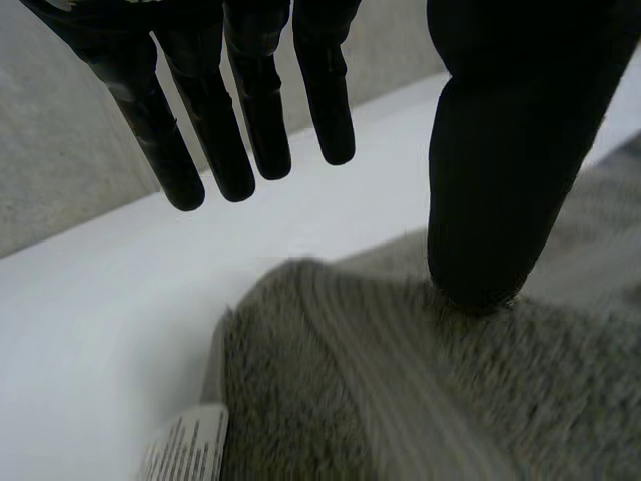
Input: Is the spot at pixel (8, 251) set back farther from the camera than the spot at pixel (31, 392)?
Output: yes
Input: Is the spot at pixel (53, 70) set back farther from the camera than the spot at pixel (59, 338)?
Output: yes
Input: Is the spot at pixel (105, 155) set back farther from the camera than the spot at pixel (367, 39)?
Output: no
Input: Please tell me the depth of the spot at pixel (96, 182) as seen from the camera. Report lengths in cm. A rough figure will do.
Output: around 51 cm
